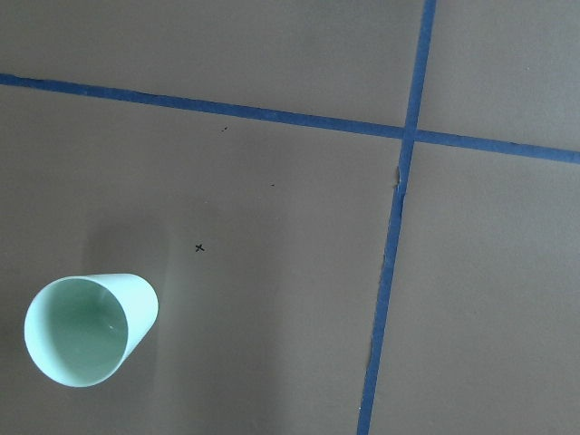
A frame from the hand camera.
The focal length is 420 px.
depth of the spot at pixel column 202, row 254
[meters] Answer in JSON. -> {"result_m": 0.370}
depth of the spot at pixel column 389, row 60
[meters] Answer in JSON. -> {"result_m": 0.360}
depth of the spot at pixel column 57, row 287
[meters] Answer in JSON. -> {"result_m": 0.299}
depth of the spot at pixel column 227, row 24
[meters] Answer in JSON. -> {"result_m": 0.366}
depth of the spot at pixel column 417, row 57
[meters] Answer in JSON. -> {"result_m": 0.360}
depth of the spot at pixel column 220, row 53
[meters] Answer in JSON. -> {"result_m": 0.367}
